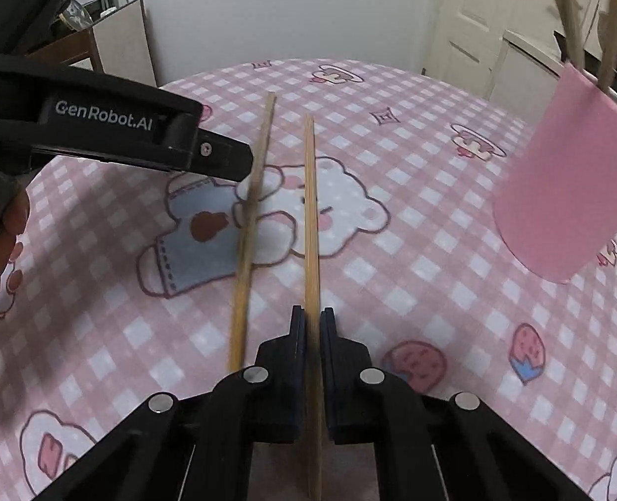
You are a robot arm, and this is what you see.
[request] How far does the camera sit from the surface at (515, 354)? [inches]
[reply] 4.7 inches.
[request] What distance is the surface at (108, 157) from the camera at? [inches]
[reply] 2.5 inches.
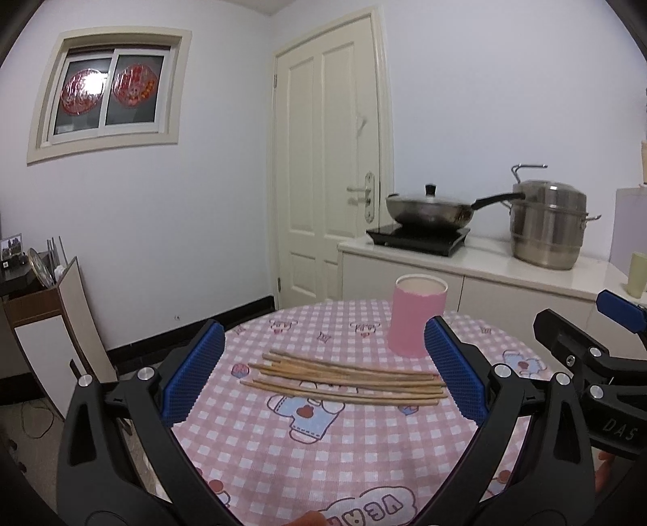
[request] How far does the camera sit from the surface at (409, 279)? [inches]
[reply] 14.9 inches.
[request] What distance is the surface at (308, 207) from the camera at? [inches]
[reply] 59.7 inches.
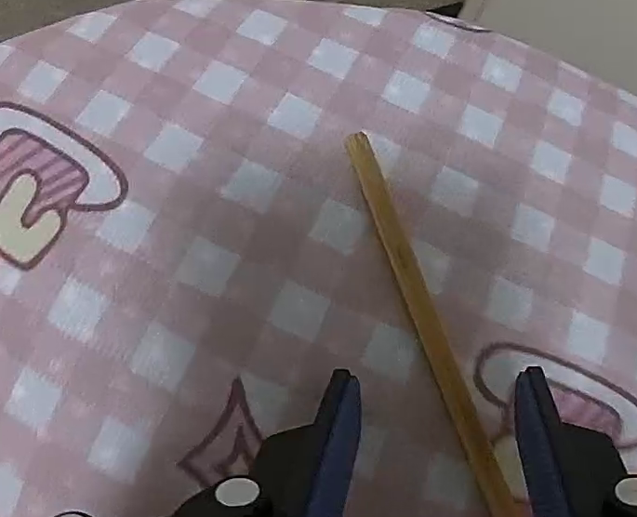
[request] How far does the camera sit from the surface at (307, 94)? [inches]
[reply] 6.2 inches.
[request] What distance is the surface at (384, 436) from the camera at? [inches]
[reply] 5.0 inches.
